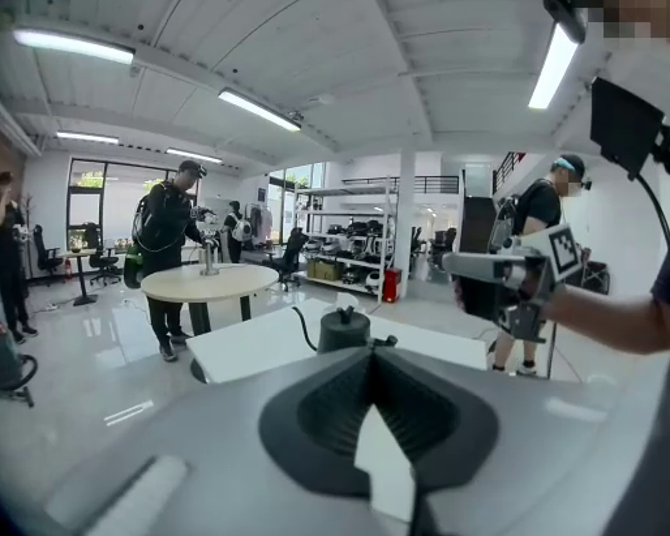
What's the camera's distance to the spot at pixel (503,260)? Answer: 18 cm
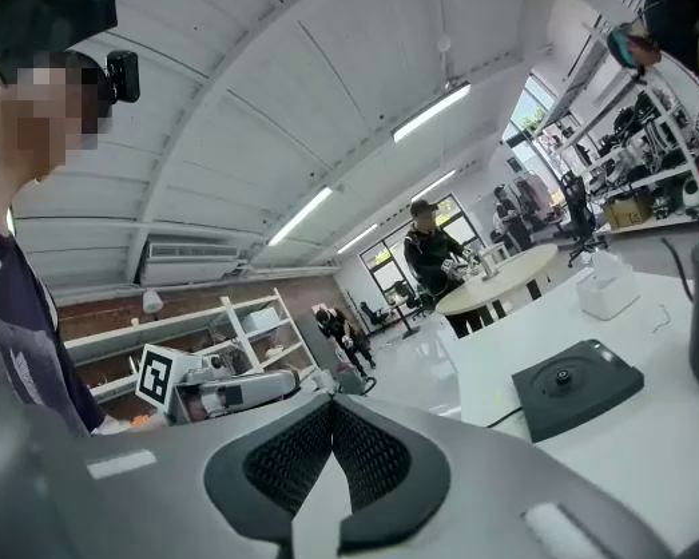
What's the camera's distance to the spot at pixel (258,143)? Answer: 165 cm
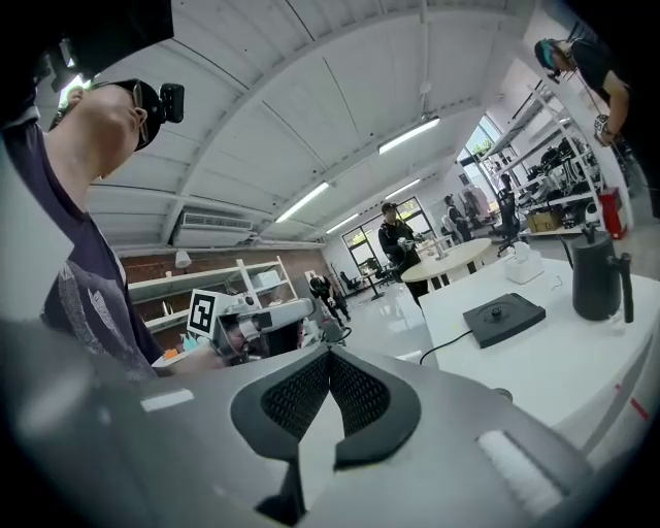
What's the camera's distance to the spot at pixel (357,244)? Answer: 549 cm
